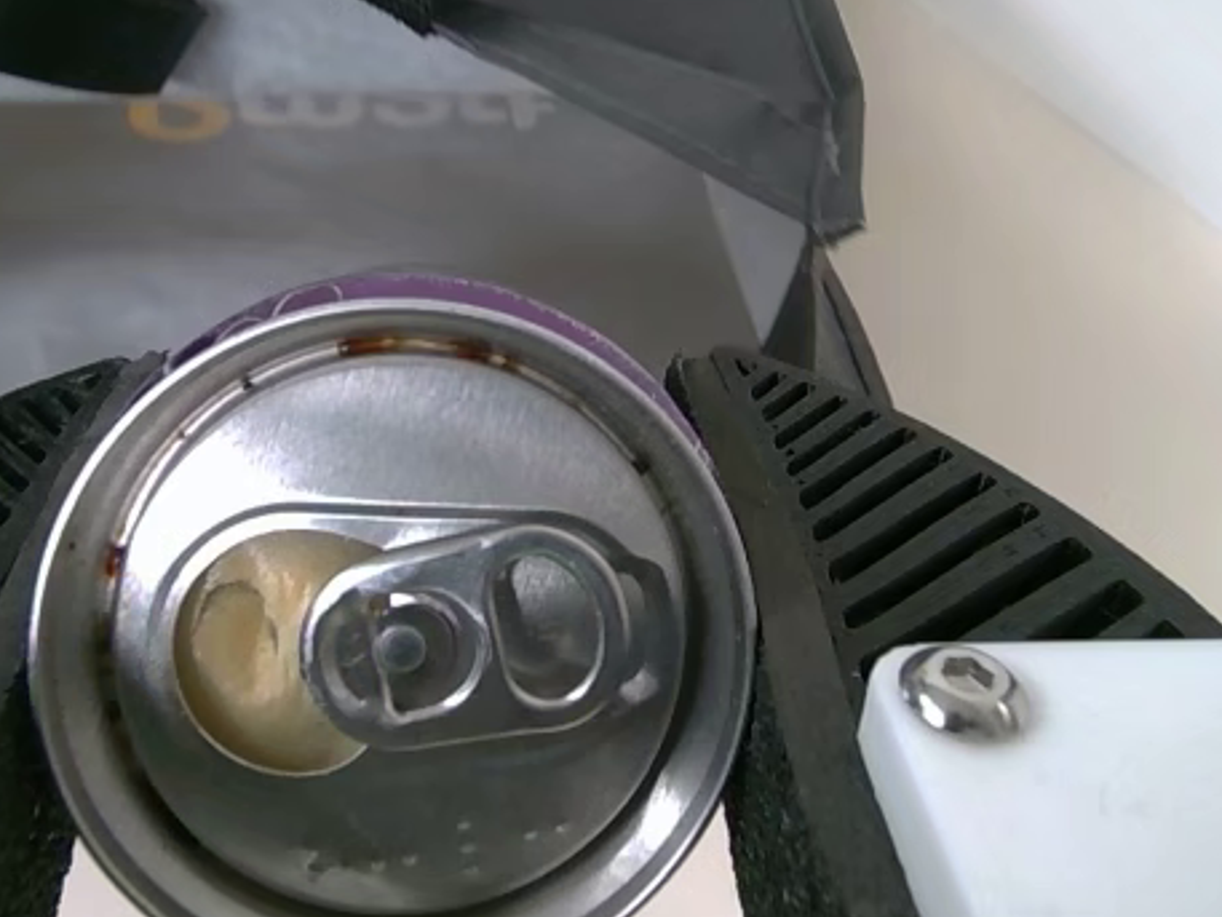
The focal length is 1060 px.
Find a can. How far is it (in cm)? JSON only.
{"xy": [397, 616], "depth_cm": 8.1}
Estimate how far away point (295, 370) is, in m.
0.086
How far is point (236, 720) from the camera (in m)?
0.081
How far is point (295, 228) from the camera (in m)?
0.368
